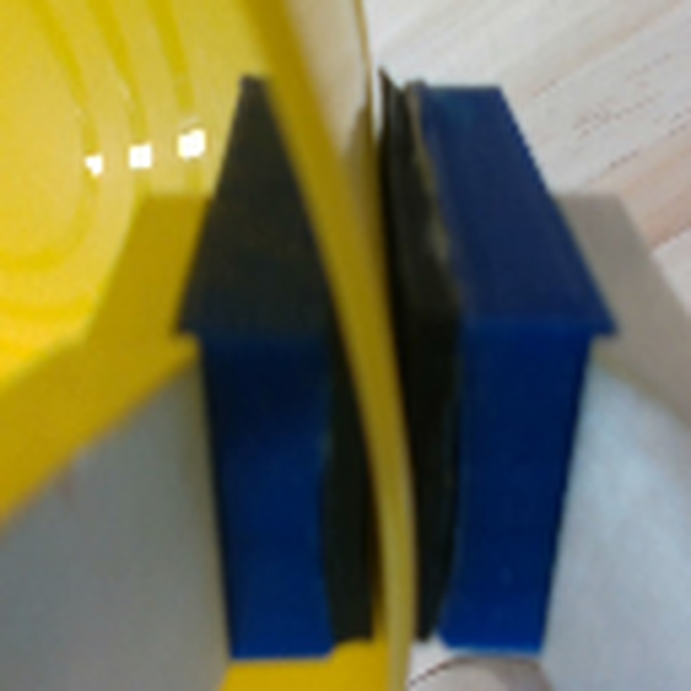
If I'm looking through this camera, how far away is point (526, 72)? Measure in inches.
9 inches.
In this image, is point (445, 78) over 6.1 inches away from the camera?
Yes.
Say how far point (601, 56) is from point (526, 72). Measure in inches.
1 inch.
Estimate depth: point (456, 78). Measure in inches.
9 inches.
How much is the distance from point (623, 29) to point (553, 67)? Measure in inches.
1 inch.
